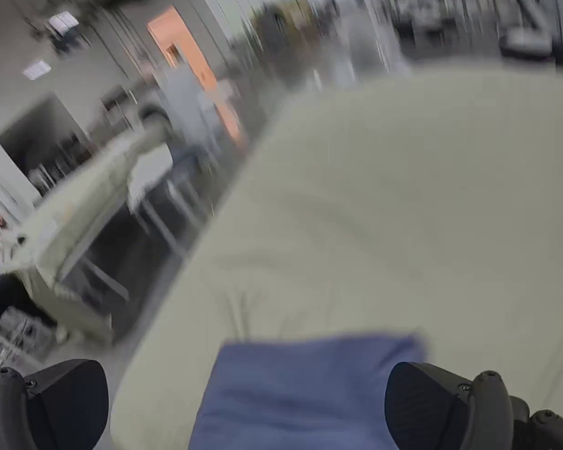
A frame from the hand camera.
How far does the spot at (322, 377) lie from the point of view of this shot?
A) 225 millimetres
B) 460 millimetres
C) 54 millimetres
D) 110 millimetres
A
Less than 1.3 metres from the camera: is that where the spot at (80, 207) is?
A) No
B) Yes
B
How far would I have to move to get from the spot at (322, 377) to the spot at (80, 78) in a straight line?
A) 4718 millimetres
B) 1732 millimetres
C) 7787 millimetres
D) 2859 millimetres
C
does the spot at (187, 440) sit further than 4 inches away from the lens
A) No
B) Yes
B
